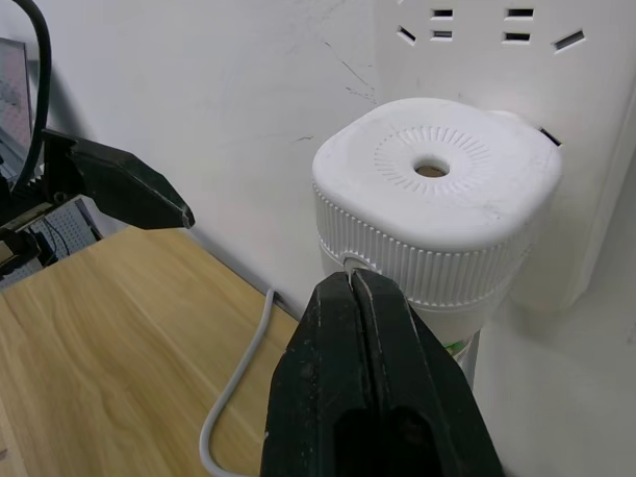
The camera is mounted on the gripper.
Prompt: Estimate depth: the spot at 183,455.
Response: That's 30.0 centimeters.

Prompt: Give me the direct distance from the spot at 183,455 to the spot at 316,390.
Response: About 29.5 centimeters, straight-line.

Prompt: distance from camera to the spot at 536,36?
Response: 10.9 centimeters or so.

Prompt: How much distance separates the camera from the spot at 316,390?
Response: About 6.0 centimeters.

Prompt: How far would I have to move to get from the spot at 149,410 to the spot at 303,143 in a straight line?
Response: Somewhere around 25.2 centimeters.

